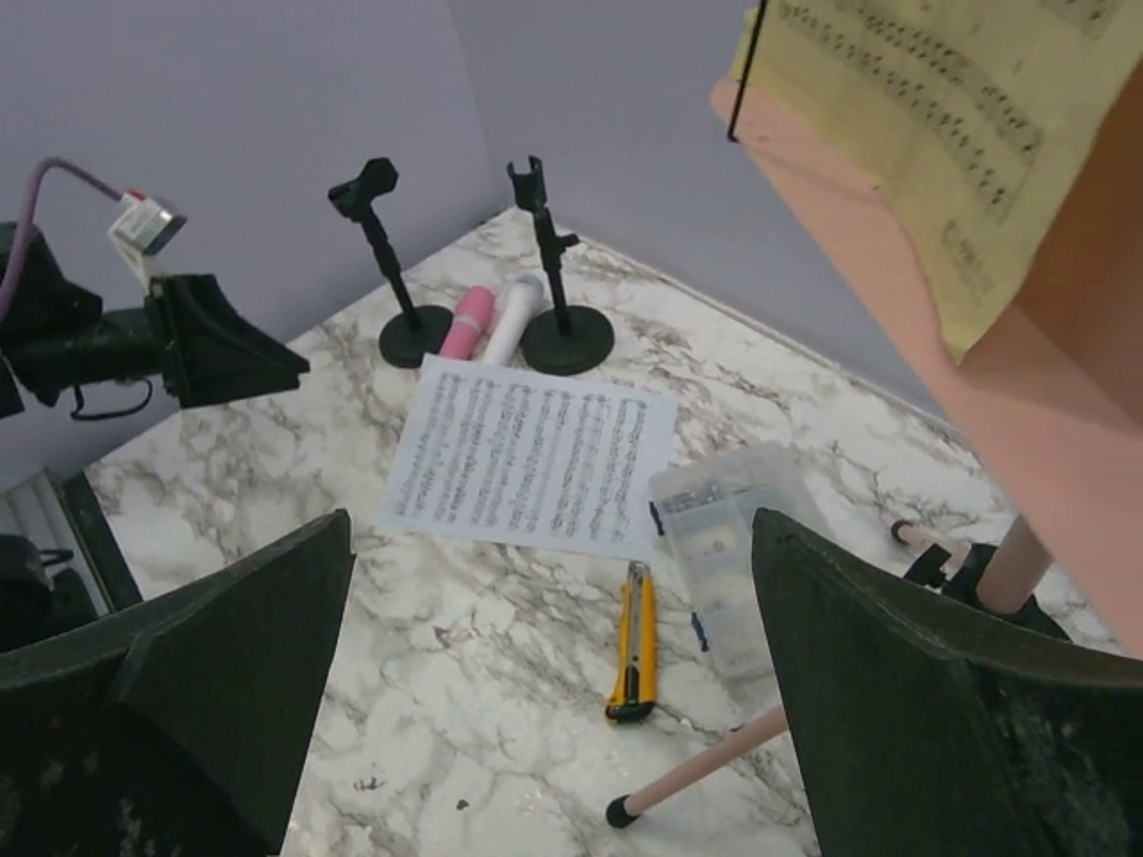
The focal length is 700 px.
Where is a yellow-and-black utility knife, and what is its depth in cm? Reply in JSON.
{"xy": [633, 697], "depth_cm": 56.2}
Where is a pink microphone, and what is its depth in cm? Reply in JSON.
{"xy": [474, 311], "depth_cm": 88.4}
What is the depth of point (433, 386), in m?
0.80
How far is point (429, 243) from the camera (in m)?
1.09
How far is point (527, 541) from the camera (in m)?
0.69
